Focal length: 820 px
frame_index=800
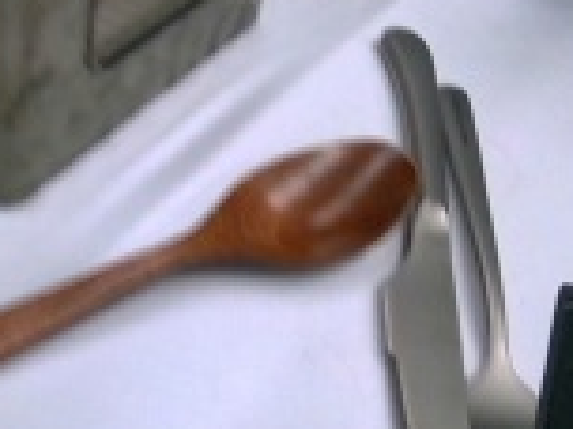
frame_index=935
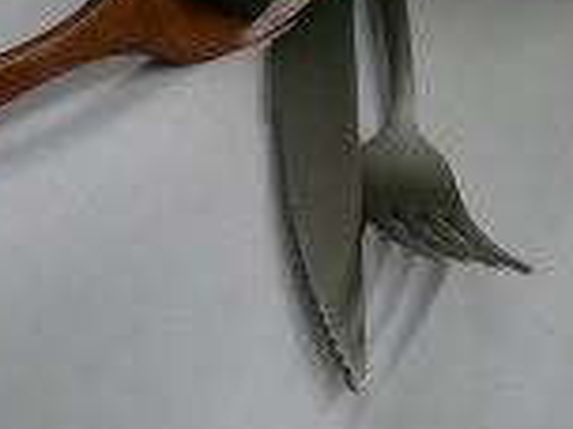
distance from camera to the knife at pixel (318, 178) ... 182 millimetres
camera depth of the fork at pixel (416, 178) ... 190 millimetres
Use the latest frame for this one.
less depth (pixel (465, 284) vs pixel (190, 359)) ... pixel (190, 359)
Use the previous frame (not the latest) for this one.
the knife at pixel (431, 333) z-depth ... 236 millimetres
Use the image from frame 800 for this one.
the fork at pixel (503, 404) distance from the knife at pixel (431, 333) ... 26 millimetres
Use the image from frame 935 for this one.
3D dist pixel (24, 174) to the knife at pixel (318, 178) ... 63 millimetres
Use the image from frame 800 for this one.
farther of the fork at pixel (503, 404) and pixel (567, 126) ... pixel (567, 126)
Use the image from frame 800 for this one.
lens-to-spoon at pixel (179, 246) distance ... 228 millimetres
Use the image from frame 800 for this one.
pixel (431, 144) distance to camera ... 295 millimetres
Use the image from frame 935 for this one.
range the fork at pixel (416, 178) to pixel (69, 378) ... 90 millimetres
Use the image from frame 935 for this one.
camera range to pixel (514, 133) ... 213 millimetres
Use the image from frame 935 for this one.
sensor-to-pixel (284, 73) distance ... 202 millimetres
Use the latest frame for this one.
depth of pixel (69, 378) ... 142 millimetres
